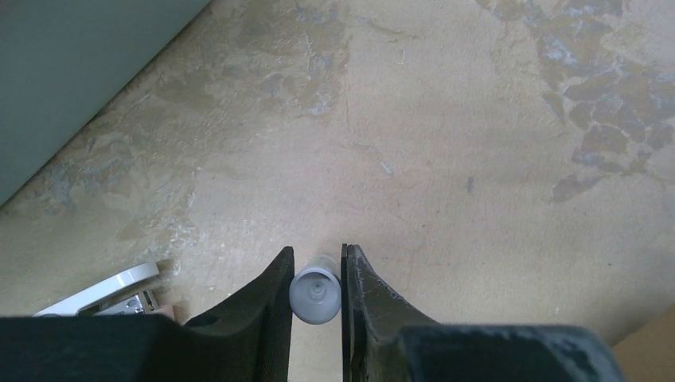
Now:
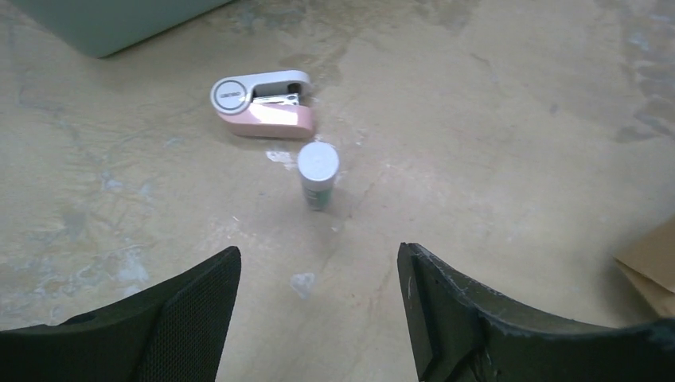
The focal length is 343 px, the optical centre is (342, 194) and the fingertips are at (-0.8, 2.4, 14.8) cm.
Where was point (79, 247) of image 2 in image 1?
out of view
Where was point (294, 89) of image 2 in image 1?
[135, 286]
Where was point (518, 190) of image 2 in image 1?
[447, 308]
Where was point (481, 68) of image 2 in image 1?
[367, 158]
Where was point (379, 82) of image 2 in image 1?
[245, 223]
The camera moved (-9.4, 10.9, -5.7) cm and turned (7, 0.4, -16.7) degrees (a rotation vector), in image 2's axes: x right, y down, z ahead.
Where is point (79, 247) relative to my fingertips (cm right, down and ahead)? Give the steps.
Same point in image 1: out of view, so can't triangulate
Depth ≈ 21.7 cm
Right of the camera ≈ -16.9 cm
Down from the camera ≈ 3.5 cm
From the fingertips = (right, down, depth) - fingertips = (-16.9, 3.5, 21.7) - (-0.8, 2.4, 14.8) = (-16.1, 1.1, 6.9) cm
Between the fingers? no
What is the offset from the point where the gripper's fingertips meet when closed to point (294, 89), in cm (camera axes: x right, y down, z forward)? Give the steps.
Same point in image 1: (135, 286)
Lens distortion: small
Without the rotation = (135, 286) rotated by (-7, -0.4, 16.7) degrees = (101, 265)
Disparity in x = 101 - 294 = -193 px
Pixels from centre = 101 - 342 = -241 px
Depth = (focal length × move right - pixels from centre × move ahead) / disparity = (343 × (-9.4) - (-241) × (-5.7)) / (-193) = (-3224.2 - 1373.7) / (-193) = -4597.9 / (-193) = 23.8 cm
Right of the camera = (x - centre x) × depth / focal length = (294 - 342) × 23.8 / 343 = -3.3 cm
Down from the camera = (y - centre y) × depth / focal length = (89 - 194) × 23.8 / 343 = -7.3 cm
From the fingertips = (right, down, depth) - fingertips = (-3.3, -7.3, 23.8) - (-0.8, 2.4, 14.8) = (-2.5, -9.7, 9.0) cm
Between the fingers? no
